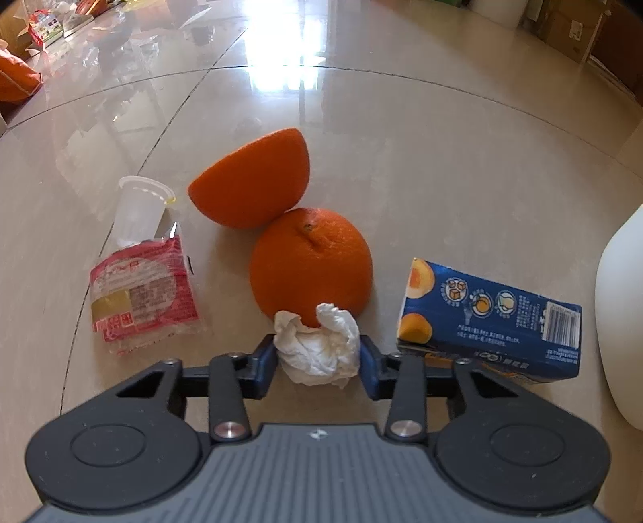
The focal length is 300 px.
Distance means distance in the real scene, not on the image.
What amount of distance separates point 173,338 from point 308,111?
0.233 meters

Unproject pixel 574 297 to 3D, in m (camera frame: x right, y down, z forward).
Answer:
(0.211, 0.023, 0.180)

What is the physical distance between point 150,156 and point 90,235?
9.2cm

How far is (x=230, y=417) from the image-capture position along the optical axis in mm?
66

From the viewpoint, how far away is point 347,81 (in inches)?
11.68

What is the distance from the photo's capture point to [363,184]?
0.718 ft

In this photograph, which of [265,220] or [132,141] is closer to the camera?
[265,220]

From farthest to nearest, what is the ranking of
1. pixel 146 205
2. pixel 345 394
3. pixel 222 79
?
pixel 222 79 > pixel 146 205 > pixel 345 394

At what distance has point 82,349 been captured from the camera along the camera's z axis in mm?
152

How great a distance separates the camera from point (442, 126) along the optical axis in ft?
0.867

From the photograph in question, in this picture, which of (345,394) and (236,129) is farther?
(236,129)

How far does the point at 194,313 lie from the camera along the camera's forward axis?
0.526 ft

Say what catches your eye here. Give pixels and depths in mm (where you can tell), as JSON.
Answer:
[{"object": "blue juice carton", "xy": [490, 321], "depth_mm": 120}, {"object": "crumpled white tissue", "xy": [318, 351], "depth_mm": 132}, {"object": "clear plastic cup", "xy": [138, 209]}, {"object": "red wrapper", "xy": [140, 295], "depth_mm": 151}]

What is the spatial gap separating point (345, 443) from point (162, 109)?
35.8 cm

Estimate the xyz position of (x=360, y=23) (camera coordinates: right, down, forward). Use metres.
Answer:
(0.078, -0.473, 0.426)

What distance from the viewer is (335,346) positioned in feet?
0.428

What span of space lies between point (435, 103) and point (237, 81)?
0.764 feet

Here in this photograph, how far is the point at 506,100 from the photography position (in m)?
0.319
